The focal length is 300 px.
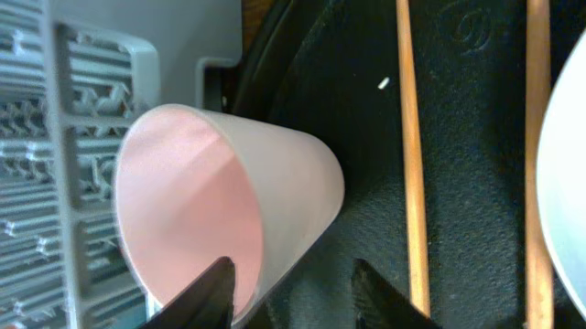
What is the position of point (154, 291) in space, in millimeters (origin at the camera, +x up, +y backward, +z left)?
(-49, -114, 53)

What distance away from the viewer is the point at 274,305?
19.3cm

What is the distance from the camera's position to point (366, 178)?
0.495 ft

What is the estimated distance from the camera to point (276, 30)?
15.5cm

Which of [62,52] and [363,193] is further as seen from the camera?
[363,193]

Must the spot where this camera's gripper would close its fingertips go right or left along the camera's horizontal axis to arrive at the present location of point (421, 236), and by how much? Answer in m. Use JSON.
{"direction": "right", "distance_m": 0.061}

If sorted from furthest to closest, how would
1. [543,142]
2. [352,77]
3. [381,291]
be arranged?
[352,77] → [543,142] → [381,291]

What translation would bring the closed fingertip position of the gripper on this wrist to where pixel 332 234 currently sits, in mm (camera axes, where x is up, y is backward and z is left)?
(-4, -70, -24)

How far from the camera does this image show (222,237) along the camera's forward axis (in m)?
0.133

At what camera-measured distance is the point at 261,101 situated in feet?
0.572

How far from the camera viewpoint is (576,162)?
0.098m

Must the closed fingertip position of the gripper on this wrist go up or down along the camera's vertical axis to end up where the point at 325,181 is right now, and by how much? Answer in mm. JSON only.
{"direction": "up", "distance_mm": 27}

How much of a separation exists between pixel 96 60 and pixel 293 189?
10.3 cm

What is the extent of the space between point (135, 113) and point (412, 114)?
0.132 m

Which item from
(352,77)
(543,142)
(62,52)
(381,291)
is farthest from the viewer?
(352,77)

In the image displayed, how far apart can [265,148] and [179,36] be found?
0.315 feet

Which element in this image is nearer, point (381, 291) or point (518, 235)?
point (381, 291)

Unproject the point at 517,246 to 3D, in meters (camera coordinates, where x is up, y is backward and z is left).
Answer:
(-0.033, -0.119, -0.092)

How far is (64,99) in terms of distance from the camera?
0.118 metres

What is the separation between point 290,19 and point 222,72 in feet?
0.172

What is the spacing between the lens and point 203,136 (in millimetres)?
120

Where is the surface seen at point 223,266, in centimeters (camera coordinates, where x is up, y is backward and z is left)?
(-2.9, -8.5, 1.9)

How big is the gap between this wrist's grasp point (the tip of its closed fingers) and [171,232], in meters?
0.058

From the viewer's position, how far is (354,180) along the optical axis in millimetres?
154

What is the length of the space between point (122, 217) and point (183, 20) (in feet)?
0.343

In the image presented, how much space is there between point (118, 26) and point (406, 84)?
0.132 metres

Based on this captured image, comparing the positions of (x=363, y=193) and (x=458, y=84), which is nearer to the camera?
(x=458, y=84)
